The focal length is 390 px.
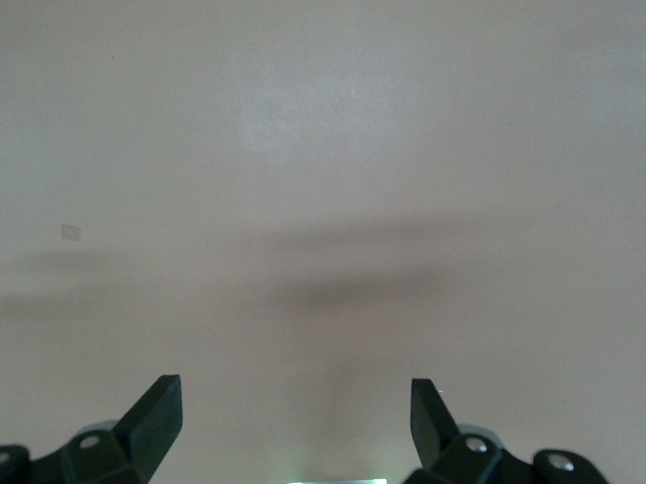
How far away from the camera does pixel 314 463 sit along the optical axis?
26.10 inches

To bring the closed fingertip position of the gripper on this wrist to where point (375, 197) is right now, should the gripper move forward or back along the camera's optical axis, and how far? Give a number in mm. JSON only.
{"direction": "forward", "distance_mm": 399}

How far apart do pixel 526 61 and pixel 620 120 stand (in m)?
0.155

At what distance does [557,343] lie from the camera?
602 mm

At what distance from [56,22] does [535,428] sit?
939 millimetres

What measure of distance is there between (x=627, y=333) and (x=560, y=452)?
0.643 metres

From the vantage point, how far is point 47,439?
0.666 metres

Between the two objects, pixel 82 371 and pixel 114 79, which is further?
pixel 82 371

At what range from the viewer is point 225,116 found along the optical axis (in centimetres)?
54.6

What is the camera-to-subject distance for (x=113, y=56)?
533 millimetres

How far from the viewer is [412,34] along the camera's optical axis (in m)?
0.516

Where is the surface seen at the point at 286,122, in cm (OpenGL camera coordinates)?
(-5.5, 16.9, -54.5)

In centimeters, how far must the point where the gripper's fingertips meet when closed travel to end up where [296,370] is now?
48.5

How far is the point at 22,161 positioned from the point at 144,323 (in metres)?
0.297

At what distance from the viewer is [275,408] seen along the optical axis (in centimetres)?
64.2

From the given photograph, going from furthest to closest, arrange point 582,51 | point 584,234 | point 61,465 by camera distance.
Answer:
point 584,234 → point 582,51 → point 61,465

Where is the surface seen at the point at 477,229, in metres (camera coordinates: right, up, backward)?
(0.222, 0.021, -0.568)

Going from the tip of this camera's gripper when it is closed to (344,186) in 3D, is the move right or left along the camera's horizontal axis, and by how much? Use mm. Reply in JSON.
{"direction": "right", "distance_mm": 38}

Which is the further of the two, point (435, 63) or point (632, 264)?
point (632, 264)

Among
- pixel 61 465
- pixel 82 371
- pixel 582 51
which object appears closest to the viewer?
pixel 61 465

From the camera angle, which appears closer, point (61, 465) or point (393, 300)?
point (61, 465)

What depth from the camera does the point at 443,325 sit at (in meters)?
0.601

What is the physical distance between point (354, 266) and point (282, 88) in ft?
0.898

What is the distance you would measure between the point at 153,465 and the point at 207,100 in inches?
20.08

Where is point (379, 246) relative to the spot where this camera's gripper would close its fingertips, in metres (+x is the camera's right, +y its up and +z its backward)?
(0.090, 0.055, -0.414)

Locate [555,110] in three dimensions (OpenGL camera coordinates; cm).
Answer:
(31.5, 18.3, -53.1)

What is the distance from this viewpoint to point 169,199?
0.573 metres
